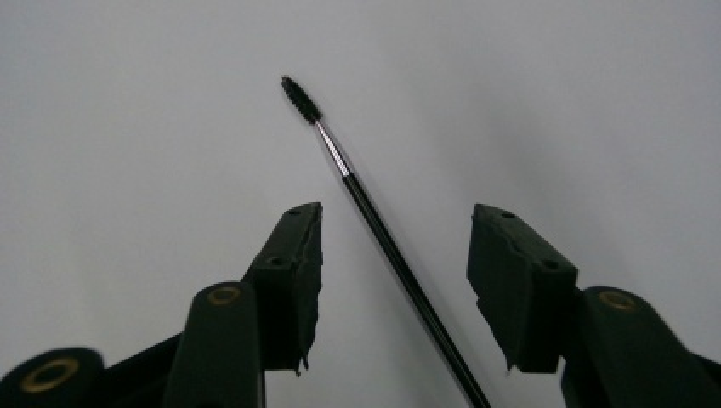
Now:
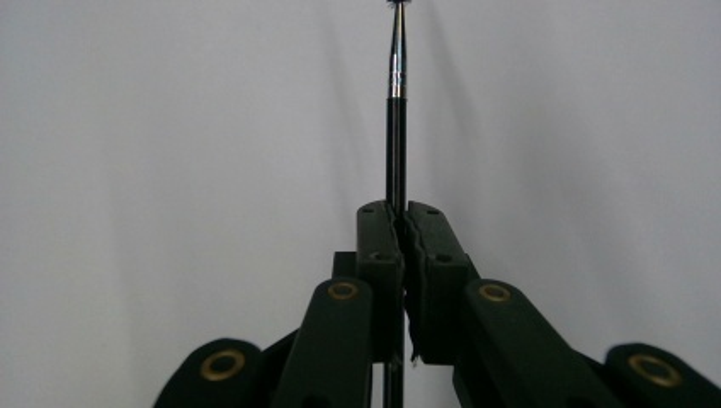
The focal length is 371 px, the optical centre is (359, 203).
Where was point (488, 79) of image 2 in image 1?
[402, 66]
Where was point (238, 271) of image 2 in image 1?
[185, 289]
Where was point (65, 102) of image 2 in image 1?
out of view
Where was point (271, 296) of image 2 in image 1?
hidden
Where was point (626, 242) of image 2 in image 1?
[551, 199]
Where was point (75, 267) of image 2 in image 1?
[18, 315]
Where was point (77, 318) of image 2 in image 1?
hidden
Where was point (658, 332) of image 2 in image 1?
[592, 279]
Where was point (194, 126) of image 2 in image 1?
[123, 155]
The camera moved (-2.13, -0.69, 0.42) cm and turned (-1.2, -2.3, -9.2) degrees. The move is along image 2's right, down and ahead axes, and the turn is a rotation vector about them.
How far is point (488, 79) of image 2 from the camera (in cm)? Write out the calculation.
Match in image 1: (402, 66)
Lens distortion: small
Without the rotation = (402, 66) rotated by (1.2, 2.3, 9.2) degrees = (440, 66)
Parallax in x = 440 - 488 = -48 px
Pixels from centre = 440 - 359 = 81 px
Depth = (focal length * move right - pixels from centre * move ahead) / parallax = (371 * (-2.13) - 81 * 0.42) / (-48) = (-790.23 - 34.02) / (-48) = -824.25 / (-48) = 17.2 cm
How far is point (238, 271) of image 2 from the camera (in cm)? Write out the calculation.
Match in image 1: (185, 289)
Lens distortion: small
Without the rotation = (185, 289) rotated by (1.2, 2.3, 9.2) degrees = (193, 252)
Parallax in x = 193 - 238 = -45 px
Pixels from centre = 193 - 359 = -166 px
Depth = (focal length * move right - pixels from centre * move ahead) / parallax = (371 * (-2.13) - (-166) * 0.42) / (-45) = (-790.23 - (-69.72)) / (-45) = -720.51 / (-45) = 16.0 cm
